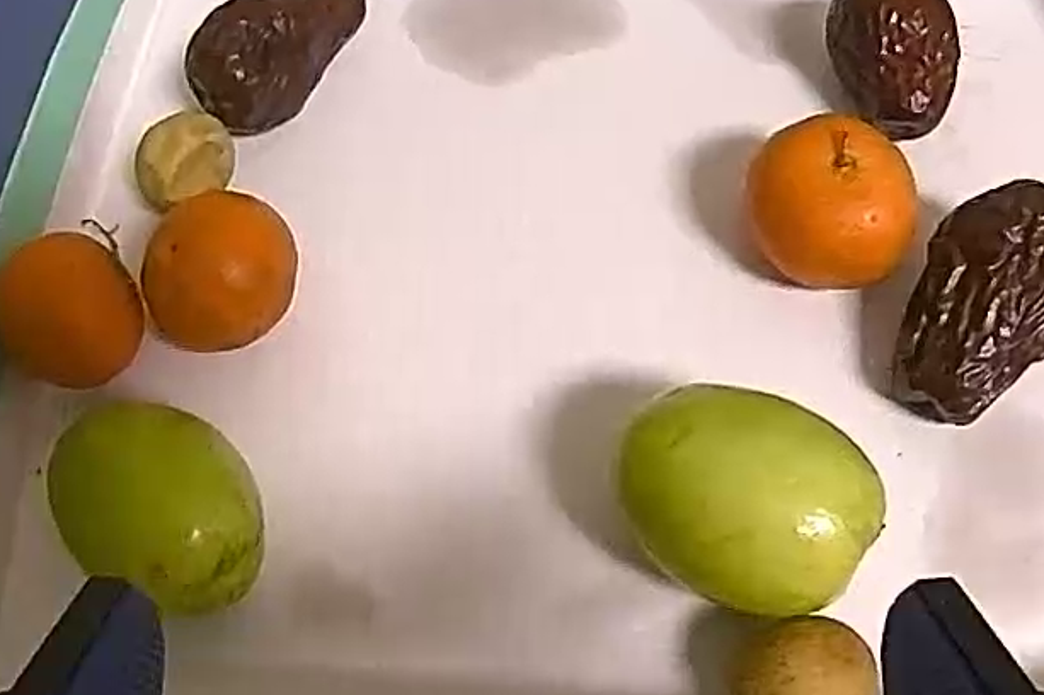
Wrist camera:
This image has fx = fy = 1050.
Q1. If the orange located at (826, 189) and the wrinkled brown fruit located at (997, 297) traded places in a tray, with the orange located at (826, 189) moving to where the wrinkled brown fruit located at (997, 297) is, which way in the image would the orange located at (826, 189) move, left or right?
A1. Right.

Q2. If the image is revealed gradually from the bottom up, which of the large green fruit located at (751, 496) or the wrinkled brown fruit located at (997, 297) appears last?
A2. The wrinkled brown fruit.

Q3. Reading the image from its left edge, does the orange located at (826, 189) come later than the wrinkled brown fruit located at (997, 297)?
A3. No.

